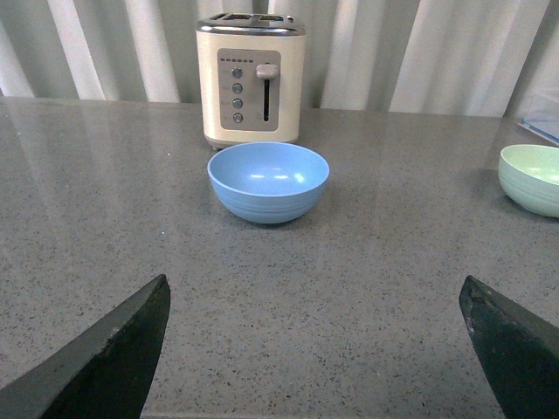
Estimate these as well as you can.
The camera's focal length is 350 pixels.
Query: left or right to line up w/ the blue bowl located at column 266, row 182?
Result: left
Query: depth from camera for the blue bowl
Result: 44.5 cm
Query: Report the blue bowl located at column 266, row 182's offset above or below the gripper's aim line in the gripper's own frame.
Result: down: 11.8 cm
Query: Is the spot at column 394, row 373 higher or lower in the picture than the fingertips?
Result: lower
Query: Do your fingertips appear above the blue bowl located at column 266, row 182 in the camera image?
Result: no
